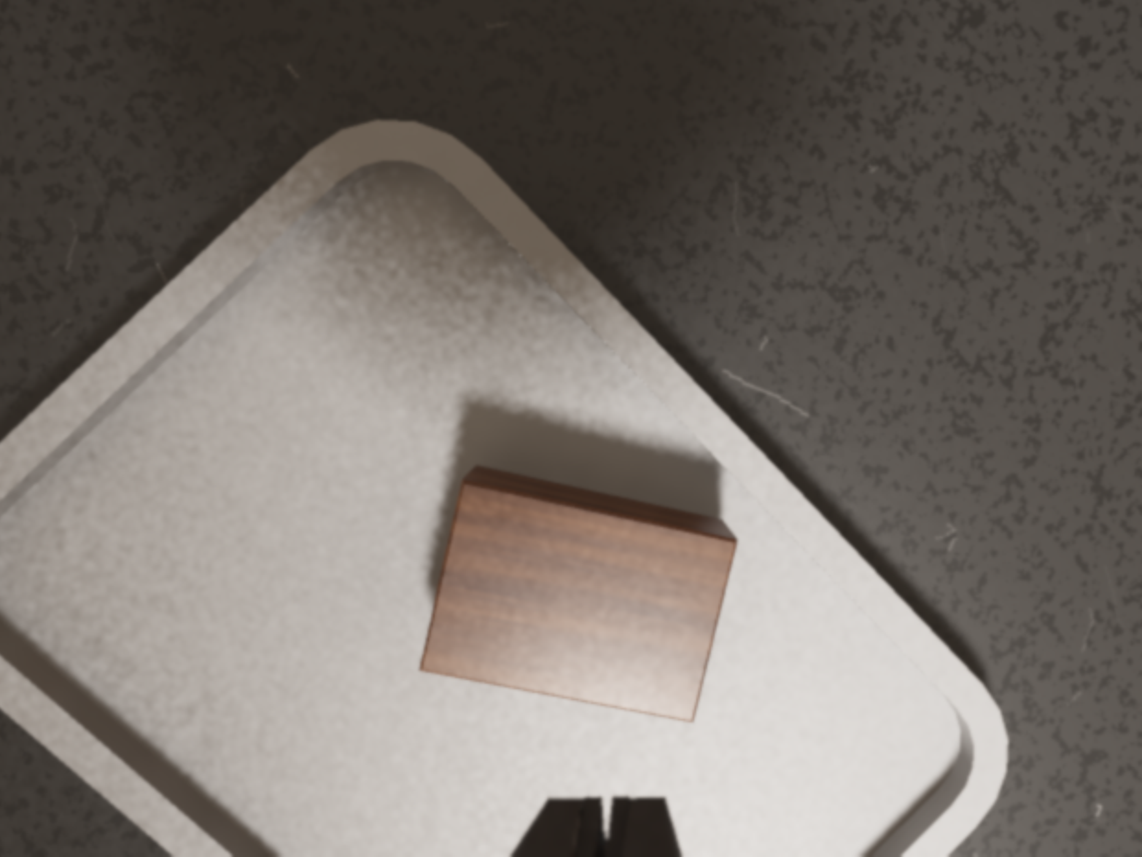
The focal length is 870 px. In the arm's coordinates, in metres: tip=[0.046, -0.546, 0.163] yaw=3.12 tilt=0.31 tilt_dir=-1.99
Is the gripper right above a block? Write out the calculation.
Block: at (579, 594)
Where the gripper would land: (600, 599)
Gap right in the image ≈ -0.004 m
Gap up in the image ≈ 0.001 m
Image right, in the arm's axes = (cos(yaw), sin(yaw)) = (cos(3.12), sin(3.12)) = (-1.000, 0.022)
Image up, in the arm's axes = (-sin(yaw), cos(yaw)) = (-0.022, -1.000)
Move = gap right * image right + gap up * image up = -0.004 * (-1.000, 0.022) + 0.001 * (-0.022, -1.000) = (0.004, -0.001) m
Goal = tip + move = (0.046, -0.546) + (0.004, -0.001) = (0.050, -0.547) m
Distance to move = sqrt(0.004^2 + (-0.001)^2) = 0.004 m
Lined up (within 0.02 m)? 0.004 < 0.02, so yes
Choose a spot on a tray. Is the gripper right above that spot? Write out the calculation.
Tray: at (306, 535)
Where the gripper would land: (600, 599)
Gap right in the image ≈ -0.061 m
Gap up in the image ≈ 0.011 m
Image right, in the arm's axes = (cos(yaw), sin(yaw)) = (cos(3.12), sin(3.12)) = (-1.000, 0.022)
Image up, in the arm's axes = (-sin(yaw), cos(yaw)) = (-0.022, -1.000)
Move = gap right * image right + gap up * image up = -0.061 * (-1.000, 0.022) + 0.011 * (-0.022, -1.000) = (0.061, -0.012) m
Goal = tip + move = (0.046, -0.546) + (0.061, -0.012) = (0.107, -0.558) m
Distance to move = sqrt(0.061^2 + (-0.012)^2) = 0.062 m
Lined up (within 0.02 m)? 0.062 >= 0.02, so no
